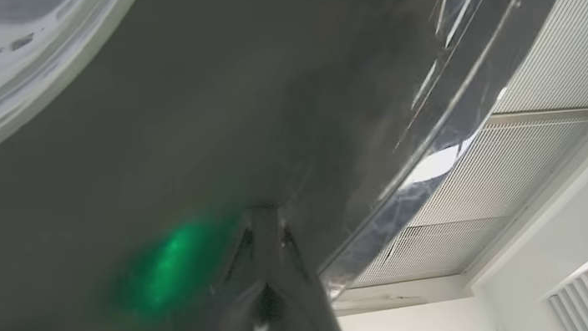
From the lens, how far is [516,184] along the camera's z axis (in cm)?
222.4

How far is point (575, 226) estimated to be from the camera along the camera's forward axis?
7.047ft

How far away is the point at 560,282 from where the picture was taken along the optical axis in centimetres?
222.4

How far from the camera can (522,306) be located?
8.035 feet

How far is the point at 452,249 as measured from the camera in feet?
8.590

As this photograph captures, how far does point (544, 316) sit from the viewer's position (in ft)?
7.582

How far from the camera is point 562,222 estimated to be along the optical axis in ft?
7.265

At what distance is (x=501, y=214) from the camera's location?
95.46 inches
